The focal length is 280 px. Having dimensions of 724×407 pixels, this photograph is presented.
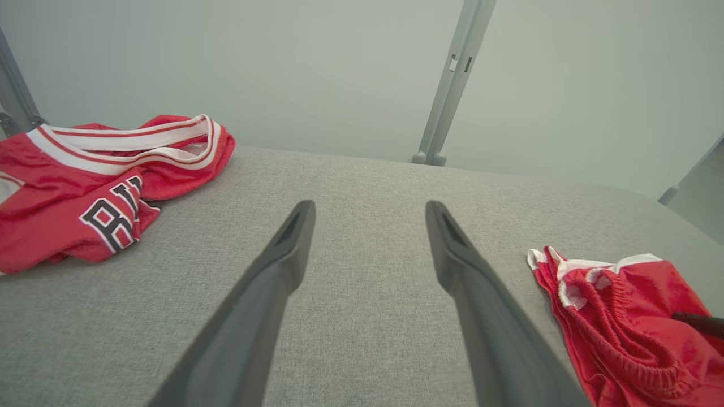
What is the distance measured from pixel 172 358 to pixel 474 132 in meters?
0.755

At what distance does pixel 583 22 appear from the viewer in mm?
588

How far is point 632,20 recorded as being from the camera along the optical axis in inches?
23.15

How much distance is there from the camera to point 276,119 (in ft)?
2.160

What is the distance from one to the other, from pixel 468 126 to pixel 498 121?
0.263 ft

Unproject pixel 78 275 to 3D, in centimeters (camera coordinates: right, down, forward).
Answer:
(-22.2, 6.3, 20.3)

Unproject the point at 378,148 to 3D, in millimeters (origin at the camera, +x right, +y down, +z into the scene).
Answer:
(45, -124, 726)

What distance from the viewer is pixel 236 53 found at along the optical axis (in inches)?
22.27

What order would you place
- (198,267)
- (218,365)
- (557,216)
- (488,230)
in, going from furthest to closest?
(557,216) > (488,230) > (198,267) > (218,365)

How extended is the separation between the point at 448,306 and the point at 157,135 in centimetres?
33.5

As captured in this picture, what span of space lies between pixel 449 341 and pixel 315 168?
26.0 centimetres

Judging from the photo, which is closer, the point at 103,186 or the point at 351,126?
the point at 103,186

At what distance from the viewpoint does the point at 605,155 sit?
0.807 metres

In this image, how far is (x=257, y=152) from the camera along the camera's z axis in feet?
1.278

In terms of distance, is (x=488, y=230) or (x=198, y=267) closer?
(x=198, y=267)

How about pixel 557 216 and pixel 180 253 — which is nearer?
pixel 180 253

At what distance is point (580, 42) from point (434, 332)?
76.1 cm

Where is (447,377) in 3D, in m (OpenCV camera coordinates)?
(0.062, 0.131, 0.193)

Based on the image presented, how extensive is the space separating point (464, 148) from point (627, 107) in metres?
0.461

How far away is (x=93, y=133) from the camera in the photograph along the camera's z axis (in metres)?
0.246

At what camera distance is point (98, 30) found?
1.677ft

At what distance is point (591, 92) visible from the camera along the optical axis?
687mm

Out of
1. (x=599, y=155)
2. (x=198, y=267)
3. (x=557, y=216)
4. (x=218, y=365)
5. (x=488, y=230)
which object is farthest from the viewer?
(x=599, y=155)
